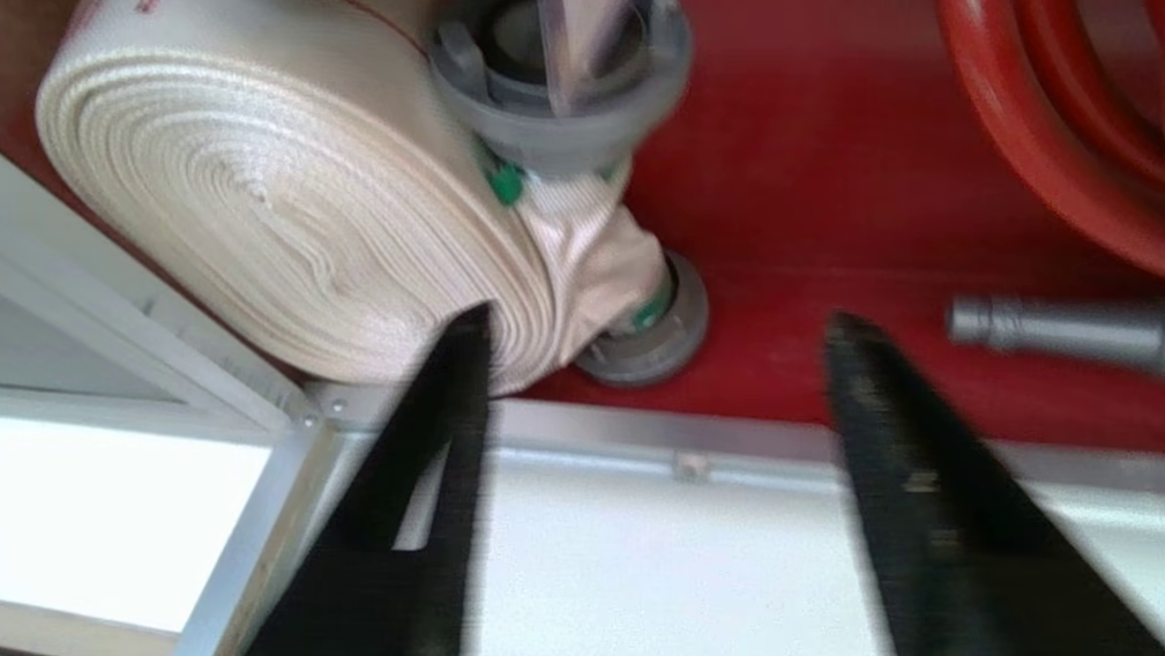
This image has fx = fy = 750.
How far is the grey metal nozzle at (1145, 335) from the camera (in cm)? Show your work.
True size ≈ 3.6 cm
Edges: (1140, 370), (1150, 304)
Apparent size = sqrt((1150 - 1140)^2 + (370 - 304)^2) = 67 px
Distance from the camera = focal length * true size / apparent size = 750 * 3.6 / 67 = 40.3 cm
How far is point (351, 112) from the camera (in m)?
0.281
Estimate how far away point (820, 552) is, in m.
0.427
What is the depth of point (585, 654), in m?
0.428
